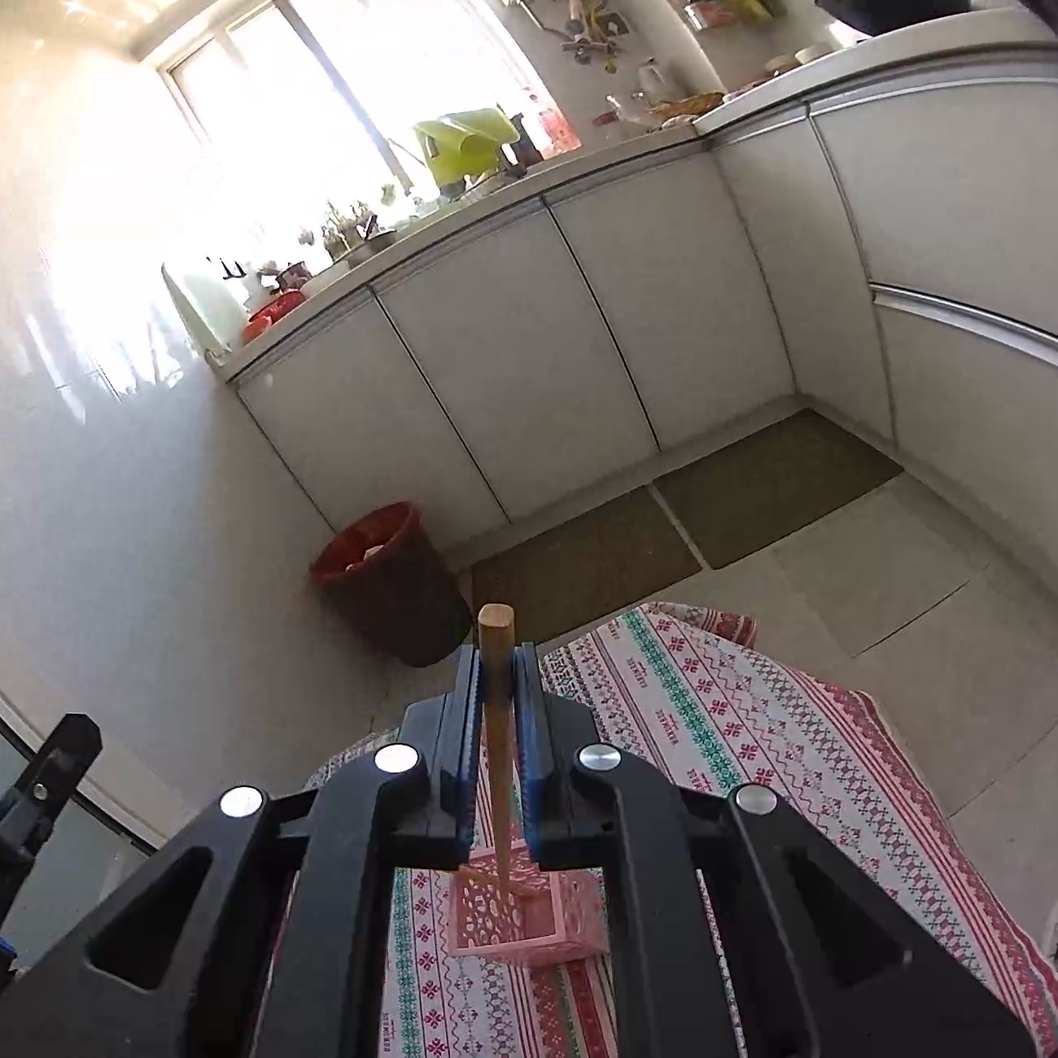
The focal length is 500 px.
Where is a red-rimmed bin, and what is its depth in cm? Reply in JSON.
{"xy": [396, 596], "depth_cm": 98.3}
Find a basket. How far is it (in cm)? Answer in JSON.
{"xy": [555, 898], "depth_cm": 23.5}
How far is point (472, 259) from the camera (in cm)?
89.9
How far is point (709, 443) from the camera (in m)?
1.136
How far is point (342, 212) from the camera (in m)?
1.309
